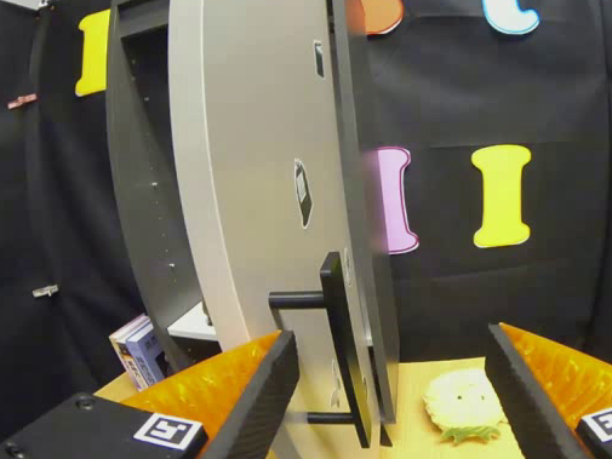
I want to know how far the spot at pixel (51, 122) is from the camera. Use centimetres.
About 103.3 cm.
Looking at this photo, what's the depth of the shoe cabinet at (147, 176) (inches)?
24.5 in or so.
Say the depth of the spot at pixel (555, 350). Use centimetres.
The spot at pixel (555, 350) sits about 10.7 cm away.
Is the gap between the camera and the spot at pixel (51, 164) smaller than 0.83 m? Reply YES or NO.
NO.
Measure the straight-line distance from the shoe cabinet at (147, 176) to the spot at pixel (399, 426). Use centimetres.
I get 71.2 cm.
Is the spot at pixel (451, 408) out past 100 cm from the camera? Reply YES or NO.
NO.
